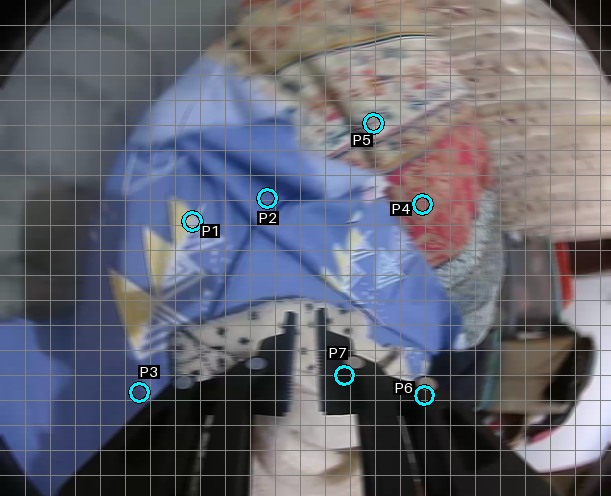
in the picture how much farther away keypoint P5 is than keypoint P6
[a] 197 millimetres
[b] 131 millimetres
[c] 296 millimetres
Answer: a
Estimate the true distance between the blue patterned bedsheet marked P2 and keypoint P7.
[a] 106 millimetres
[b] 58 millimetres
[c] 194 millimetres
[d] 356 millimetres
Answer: c
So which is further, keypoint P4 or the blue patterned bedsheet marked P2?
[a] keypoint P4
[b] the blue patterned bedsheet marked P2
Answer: a
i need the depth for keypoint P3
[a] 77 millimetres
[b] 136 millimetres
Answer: b
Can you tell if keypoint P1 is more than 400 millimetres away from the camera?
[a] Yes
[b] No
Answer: b
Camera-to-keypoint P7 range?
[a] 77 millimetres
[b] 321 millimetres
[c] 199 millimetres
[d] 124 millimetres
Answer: a
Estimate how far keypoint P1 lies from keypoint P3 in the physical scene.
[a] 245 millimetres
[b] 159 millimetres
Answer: b
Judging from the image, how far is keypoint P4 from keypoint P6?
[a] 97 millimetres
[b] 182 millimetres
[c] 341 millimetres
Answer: c
